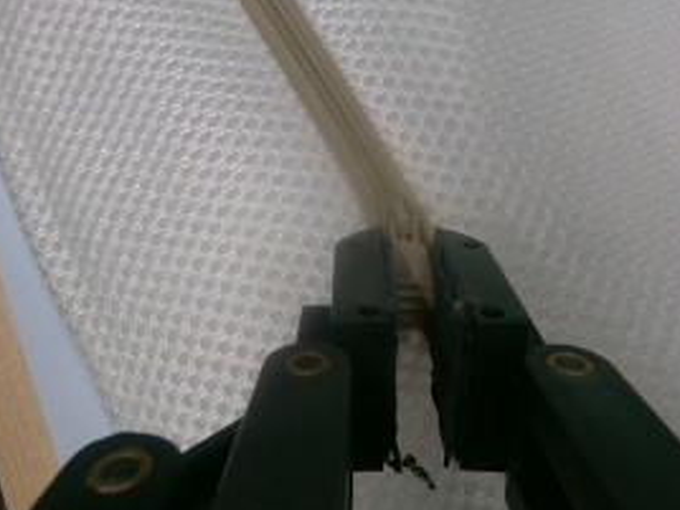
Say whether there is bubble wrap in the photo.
Yes, a sheet of bubble wrap covers most of the view.
Next, the distance between the beige zipper tape at (407, 260) and the surface at (97, 305). A rough figure will do. Answer in a sentence.
The distance is about 67 mm.
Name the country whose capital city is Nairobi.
Kenya
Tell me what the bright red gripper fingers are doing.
The gripper fingers are black, not bright red, and they are closed around the end of a beige strip.
What's the camera depth reading for the beige zipper tape at (407, 260)? A rough figure will do. Tell me briefly.
About 103 mm.
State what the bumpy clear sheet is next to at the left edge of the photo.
A pale blue-grey strip
